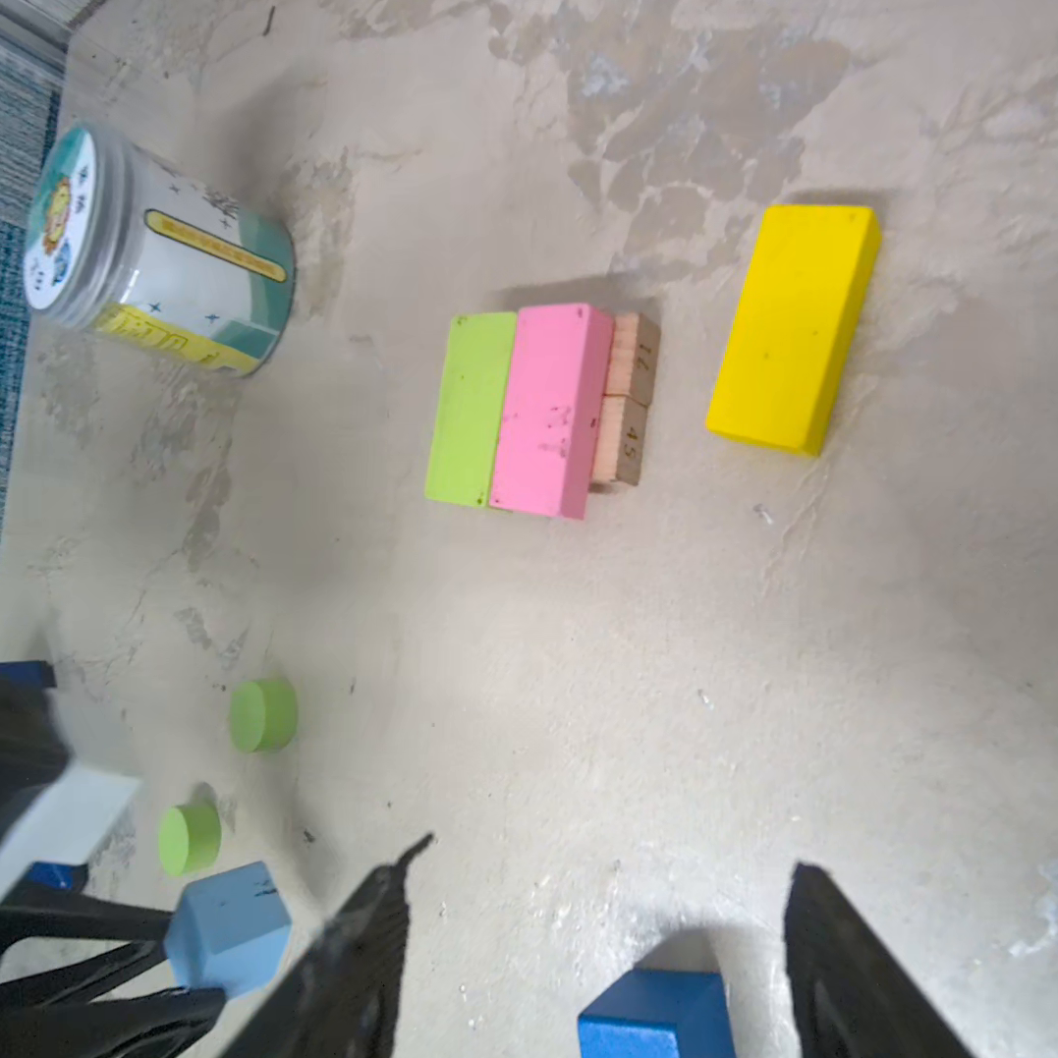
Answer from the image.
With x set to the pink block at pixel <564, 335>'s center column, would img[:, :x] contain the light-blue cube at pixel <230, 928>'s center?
yes
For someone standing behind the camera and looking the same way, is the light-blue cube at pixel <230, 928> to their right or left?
left
